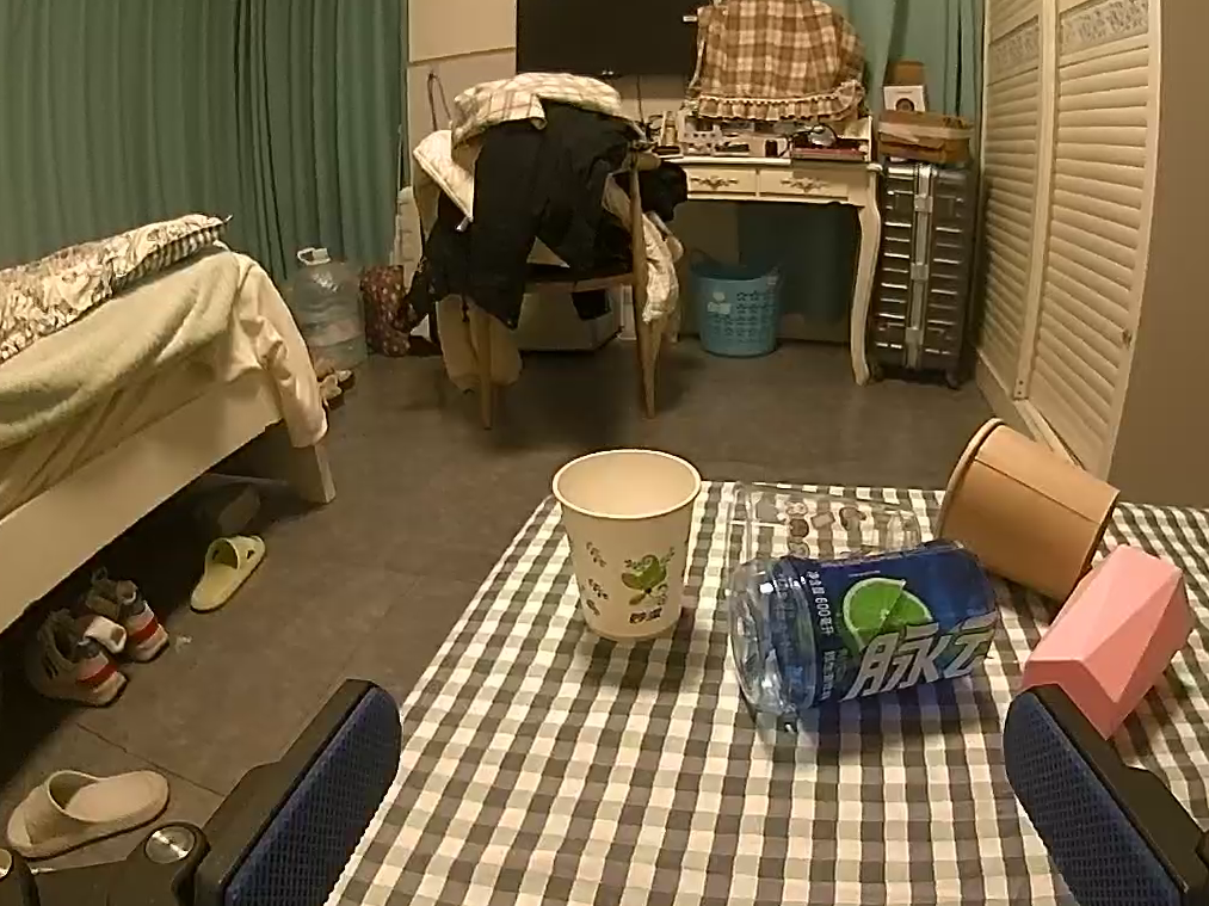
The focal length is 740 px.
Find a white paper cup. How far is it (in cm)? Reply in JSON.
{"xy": [628, 543], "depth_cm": 33.0}
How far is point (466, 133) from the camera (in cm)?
144.5
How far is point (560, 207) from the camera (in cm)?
141.8
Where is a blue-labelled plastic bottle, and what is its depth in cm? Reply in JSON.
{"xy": [867, 633], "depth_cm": 28.8}
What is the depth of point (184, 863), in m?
0.059
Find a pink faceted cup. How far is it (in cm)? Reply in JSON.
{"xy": [1109, 657], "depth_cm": 26.7}
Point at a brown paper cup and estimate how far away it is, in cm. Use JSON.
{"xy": [1028, 507], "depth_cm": 36.3}
